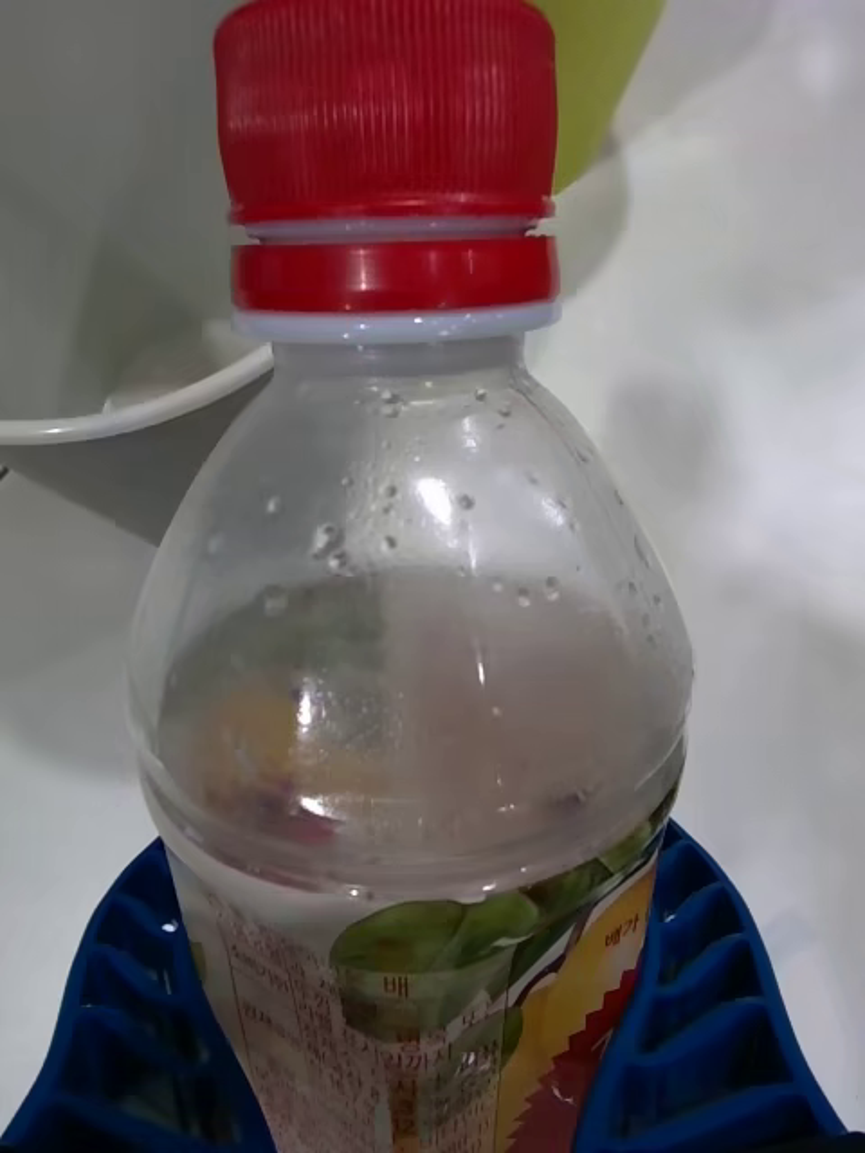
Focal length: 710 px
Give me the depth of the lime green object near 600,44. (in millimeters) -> Approximately 354 millimeters.
